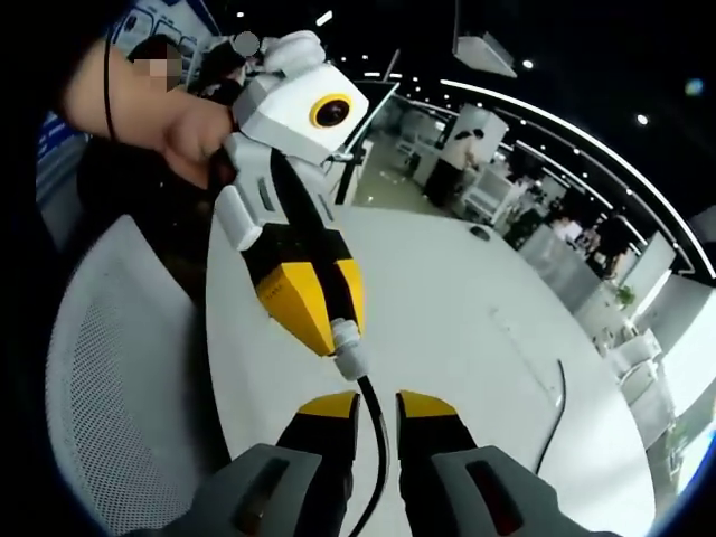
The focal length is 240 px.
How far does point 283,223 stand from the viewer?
0.384ft

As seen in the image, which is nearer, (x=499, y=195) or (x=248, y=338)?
(x=248, y=338)

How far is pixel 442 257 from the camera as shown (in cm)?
64.4

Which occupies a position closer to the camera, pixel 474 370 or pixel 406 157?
pixel 474 370

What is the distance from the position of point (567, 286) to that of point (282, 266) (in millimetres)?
1192

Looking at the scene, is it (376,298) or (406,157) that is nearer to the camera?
(376,298)

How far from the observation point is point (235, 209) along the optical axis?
100mm

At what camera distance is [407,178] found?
4.020 metres

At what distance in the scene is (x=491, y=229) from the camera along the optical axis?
1103 millimetres

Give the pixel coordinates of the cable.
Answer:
(378, 436)

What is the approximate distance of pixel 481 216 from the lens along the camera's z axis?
2.507 metres

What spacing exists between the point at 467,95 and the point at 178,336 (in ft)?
18.947

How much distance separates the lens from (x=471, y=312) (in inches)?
19.66

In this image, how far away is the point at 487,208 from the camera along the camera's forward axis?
2433mm

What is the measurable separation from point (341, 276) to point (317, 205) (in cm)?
5.3

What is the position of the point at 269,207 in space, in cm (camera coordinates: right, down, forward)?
(-5.2, -3.7, 11.3)

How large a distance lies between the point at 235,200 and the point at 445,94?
19.365 feet

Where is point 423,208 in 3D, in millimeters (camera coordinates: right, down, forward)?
(759, -950, 3116)
